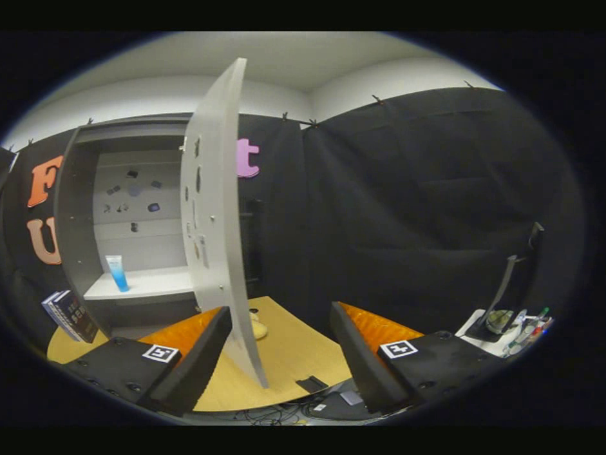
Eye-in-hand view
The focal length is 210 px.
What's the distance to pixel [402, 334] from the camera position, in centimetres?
9.2
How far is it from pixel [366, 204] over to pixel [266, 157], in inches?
25.0
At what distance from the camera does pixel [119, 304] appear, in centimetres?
67.0
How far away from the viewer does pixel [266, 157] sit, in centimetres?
115.1
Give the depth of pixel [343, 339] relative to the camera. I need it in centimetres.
11.1
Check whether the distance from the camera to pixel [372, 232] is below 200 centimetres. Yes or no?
yes
